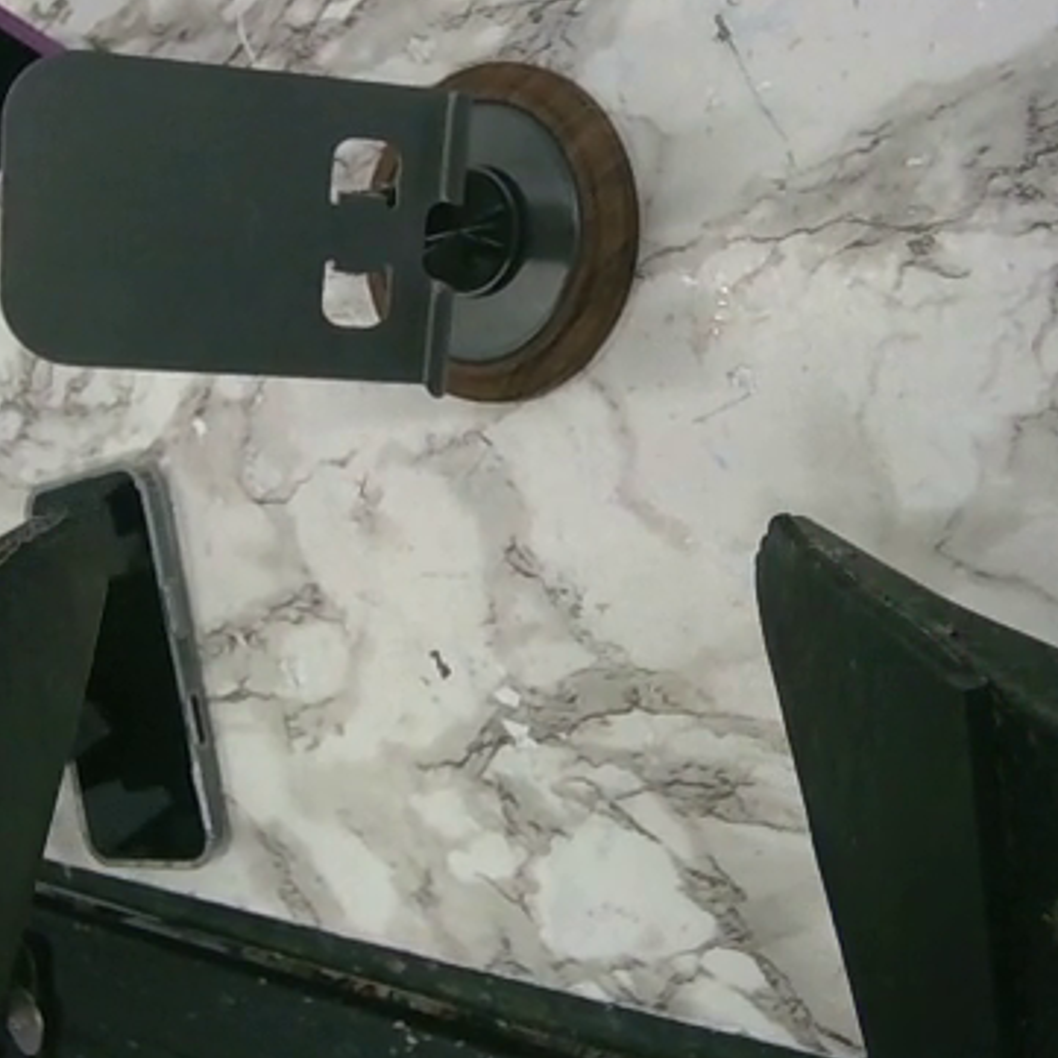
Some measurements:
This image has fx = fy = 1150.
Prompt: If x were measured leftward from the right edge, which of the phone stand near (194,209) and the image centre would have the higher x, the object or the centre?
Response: The object

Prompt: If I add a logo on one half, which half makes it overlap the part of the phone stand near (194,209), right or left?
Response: Left

